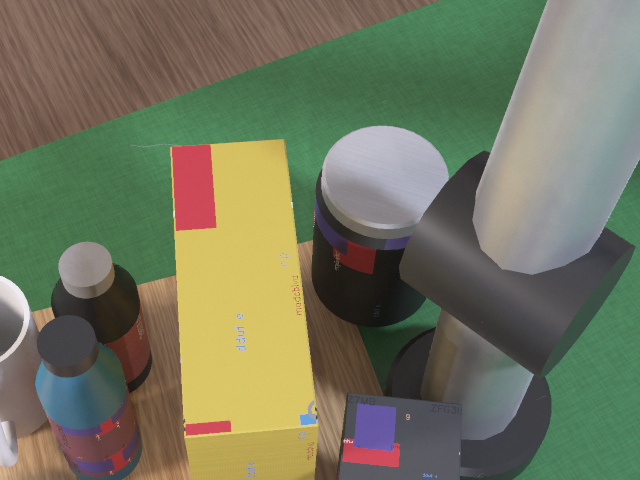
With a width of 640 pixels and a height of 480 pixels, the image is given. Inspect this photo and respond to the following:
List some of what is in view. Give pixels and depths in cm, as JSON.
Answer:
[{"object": "jar", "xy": [371, 222], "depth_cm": 65.0}, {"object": "bottle", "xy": [105, 306], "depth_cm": 63.8}]

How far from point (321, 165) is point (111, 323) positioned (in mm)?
242

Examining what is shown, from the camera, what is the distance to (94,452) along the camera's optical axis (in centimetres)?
64.2

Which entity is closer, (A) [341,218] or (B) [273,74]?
(A) [341,218]

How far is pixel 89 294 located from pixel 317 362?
7.00 inches

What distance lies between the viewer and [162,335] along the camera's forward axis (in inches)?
29.33

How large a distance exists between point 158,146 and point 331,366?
22.2 cm

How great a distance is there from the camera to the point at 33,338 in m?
0.647

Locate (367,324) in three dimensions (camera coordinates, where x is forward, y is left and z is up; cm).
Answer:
(74.4, -3.2, -5.7)

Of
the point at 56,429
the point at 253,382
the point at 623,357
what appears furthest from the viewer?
the point at 623,357

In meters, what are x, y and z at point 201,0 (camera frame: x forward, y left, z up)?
(2.006, 0.215, 0.434)

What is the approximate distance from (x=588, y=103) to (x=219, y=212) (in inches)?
8.04

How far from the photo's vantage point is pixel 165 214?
798mm

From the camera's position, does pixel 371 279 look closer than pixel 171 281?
Yes

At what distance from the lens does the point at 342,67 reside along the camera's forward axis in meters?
0.878

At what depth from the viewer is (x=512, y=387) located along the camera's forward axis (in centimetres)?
61.7

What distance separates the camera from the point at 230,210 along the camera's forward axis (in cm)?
56.2

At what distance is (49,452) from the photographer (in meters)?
0.698
